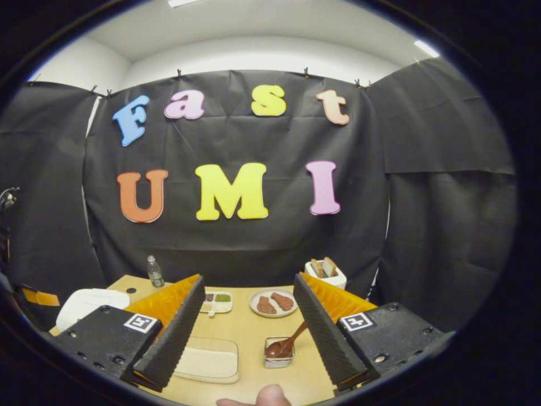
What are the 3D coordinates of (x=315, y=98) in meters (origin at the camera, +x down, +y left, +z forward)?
(-0.750, -0.310, 0.945)

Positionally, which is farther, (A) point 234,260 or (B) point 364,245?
(B) point 364,245

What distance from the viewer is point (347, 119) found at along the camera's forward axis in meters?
0.969

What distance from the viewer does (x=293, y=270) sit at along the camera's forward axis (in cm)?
88.4

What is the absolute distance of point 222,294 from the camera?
2.186ft

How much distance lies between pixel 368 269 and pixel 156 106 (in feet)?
5.613

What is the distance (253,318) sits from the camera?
52.3 centimetres

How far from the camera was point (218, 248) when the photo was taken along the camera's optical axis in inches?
32.49

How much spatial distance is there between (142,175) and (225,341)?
93.0 centimetres

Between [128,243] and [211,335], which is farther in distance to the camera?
[128,243]

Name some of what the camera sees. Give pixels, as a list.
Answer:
- holder [278, 363]
- cooker [91, 301]
- box [207, 360]

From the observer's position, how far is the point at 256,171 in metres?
0.880

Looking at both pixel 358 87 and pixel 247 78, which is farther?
pixel 358 87

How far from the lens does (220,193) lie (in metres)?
0.849

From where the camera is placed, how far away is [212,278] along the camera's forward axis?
81.7 cm

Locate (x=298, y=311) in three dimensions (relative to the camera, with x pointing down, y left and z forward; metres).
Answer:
(0.460, -0.121, 0.563)

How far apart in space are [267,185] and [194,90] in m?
0.791

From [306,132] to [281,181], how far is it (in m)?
0.356
